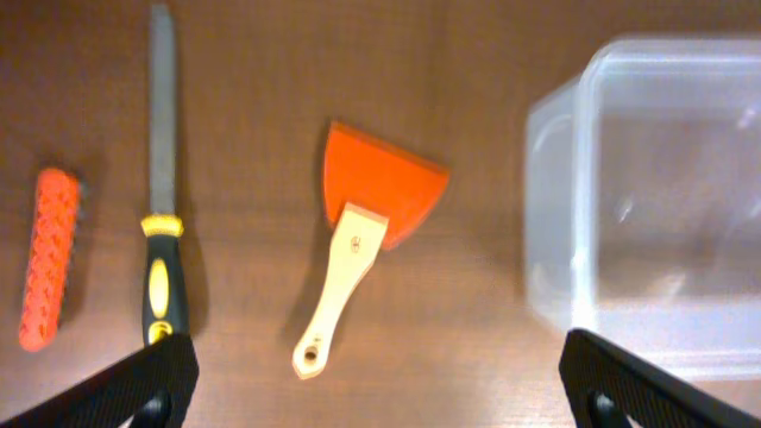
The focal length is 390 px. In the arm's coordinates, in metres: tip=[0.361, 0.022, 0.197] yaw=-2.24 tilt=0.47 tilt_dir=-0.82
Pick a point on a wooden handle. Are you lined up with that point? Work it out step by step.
Wooden handle: at (360, 230)
Spot straight below the gripper: (361, 263)
Error right in the picture: about -0.001 m
Error up in the picture: about 0.025 m
Picture right, in the arm's axes = (cos(yaw), sin(yaw)) = (cos(-2.24), sin(-2.24)) = (-0.620, -0.784)
Picture up, in the arm's axes = (-sin(yaw), cos(yaw)) = (0.784, -0.620)
Move = error right * picture right + error up * picture up = -0.001 * (-0.620, -0.784) + 0.025 * (0.784, -0.620) = (0.020, -0.015) m
New position = tip + move = (0.361, 0.022) + (0.020, -0.015) = (0.381, 0.007) m
Length of the move = sqrt(0.020^2 + (-0.015)^2) = 0.025 m
Lined up (within 0.02 m)? 0.025 >= 0.02, so no
